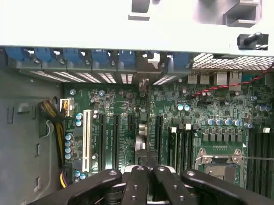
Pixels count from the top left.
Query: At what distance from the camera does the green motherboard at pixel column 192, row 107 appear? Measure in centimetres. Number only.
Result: 25.0
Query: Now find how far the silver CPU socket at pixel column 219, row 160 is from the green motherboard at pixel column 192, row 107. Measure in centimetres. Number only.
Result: 9.0
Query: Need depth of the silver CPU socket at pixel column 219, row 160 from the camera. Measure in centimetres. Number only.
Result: 25.1
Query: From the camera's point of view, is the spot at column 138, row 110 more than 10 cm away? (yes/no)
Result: yes
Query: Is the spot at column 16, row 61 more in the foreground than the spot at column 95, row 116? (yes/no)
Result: yes
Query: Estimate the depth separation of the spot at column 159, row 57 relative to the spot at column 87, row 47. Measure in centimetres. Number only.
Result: 4.3
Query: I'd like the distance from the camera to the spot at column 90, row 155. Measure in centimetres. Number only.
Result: 23.6
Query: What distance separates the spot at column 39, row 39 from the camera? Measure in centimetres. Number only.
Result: 9.3
